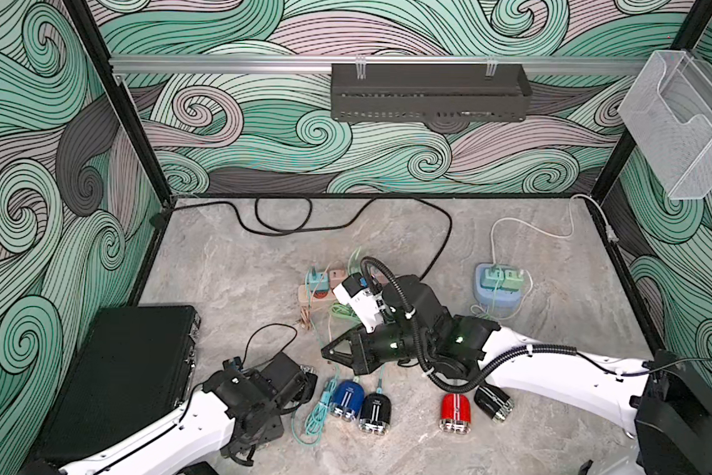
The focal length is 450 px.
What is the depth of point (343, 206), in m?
1.22
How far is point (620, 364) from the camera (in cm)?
48.0
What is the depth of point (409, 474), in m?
0.80
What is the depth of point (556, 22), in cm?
92.0
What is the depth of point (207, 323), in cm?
99.1
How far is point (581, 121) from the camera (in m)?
1.11
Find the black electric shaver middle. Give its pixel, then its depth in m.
(376, 413), 0.835 m
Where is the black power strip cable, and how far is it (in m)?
(286, 215), 1.203 m
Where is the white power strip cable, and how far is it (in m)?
(613, 236), 1.189 m
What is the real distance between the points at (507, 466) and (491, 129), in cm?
75.0
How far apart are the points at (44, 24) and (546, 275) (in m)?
1.14
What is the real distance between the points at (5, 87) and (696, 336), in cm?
133.3
